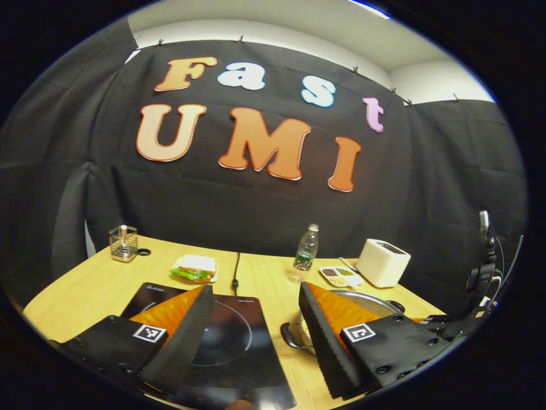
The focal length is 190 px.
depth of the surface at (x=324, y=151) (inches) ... 31.2
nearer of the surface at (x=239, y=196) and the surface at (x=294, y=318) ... surface at (x=294, y=318)
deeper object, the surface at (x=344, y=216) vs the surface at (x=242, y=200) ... surface at (x=344, y=216)
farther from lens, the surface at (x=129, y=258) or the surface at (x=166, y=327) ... surface at (x=129, y=258)
